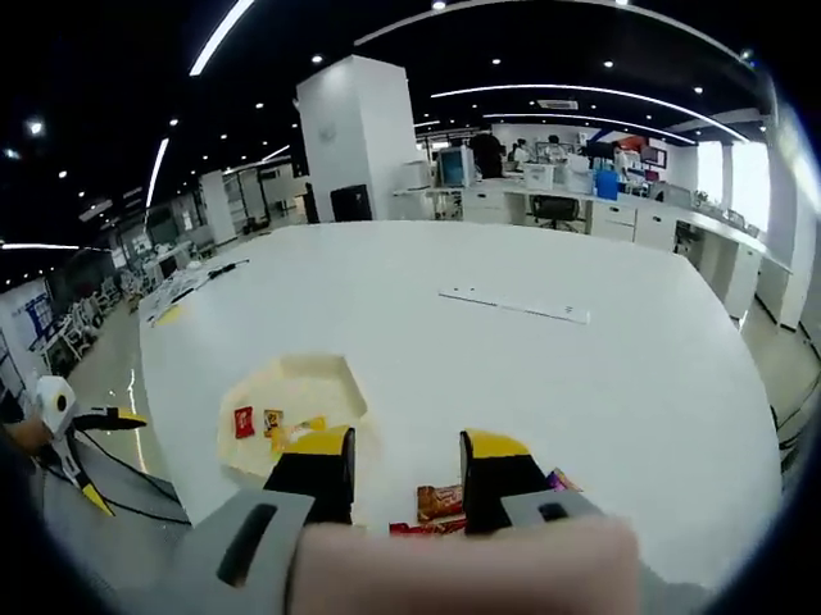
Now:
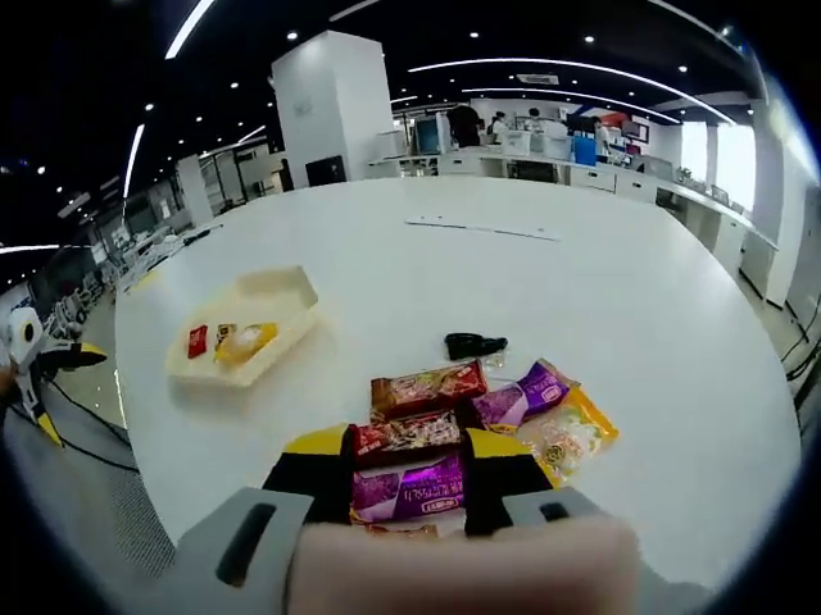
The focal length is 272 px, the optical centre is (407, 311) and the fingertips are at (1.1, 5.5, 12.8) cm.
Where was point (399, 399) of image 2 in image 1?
[442, 505]
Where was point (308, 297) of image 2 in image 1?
[355, 399]
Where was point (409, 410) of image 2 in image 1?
[448, 513]
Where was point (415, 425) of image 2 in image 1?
[454, 527]
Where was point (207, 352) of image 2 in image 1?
[255, 436]
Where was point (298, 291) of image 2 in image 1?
[341, 381]
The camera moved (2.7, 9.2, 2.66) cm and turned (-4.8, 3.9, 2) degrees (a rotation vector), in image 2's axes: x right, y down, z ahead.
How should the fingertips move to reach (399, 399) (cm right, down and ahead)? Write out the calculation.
In image 1: (442, 505)
Lens distortion: too large to triangulate
Depth ≈ 18.0 cm
Right of the camera ≈ -0.5 cm
Down from the camera ≈ 6.0 cm
Offset = (right, down, depth) - fingertips = (-0.5, 6.0, 18.0) - (1.1, 5.5, 12.8) = (-1.6, 0.5, 5.2) cm
Between the fingers? no
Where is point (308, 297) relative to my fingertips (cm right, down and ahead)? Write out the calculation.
In image 1: (355, 399)
Lens distortion: small
Corrected for the turn = (355, 399) rotated by (4.8, -3.9, -2) degrees = (340, 378)
Parallax in y = 378 - 297 = 81 px
Pixels from centre = 378 - 311 = 67 px
Depth = (focal length × move down - pixels from centre × move ahead) / parallax = (272 × 9.2 - 67 × 2.66) / 81 = (2502.4 - 178.22) / 81 = 2324.18 / 81 = 28.7 cm
Right of the camera ≈ -10.9 cm
Down from the camera ≈ -1.5 cm
Offset = (right, down, depth) - fingertips = (-10.9, -1.5, 28.7) - (1.1, 5.5, 12.8) = (-12.0, -7.0, 15.9) cm
Between the fingers? no
